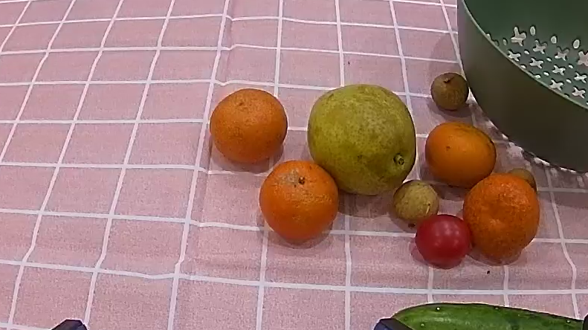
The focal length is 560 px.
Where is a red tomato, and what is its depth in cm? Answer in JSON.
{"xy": [443, 235], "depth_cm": 28.9}
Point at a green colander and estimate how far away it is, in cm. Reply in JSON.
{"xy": [583, 70], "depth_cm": 38.5}
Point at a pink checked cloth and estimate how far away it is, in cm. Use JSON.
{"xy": [34, 175], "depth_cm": 35.4}
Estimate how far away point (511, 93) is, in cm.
29.6
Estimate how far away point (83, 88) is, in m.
0.398
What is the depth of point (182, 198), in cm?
33.5
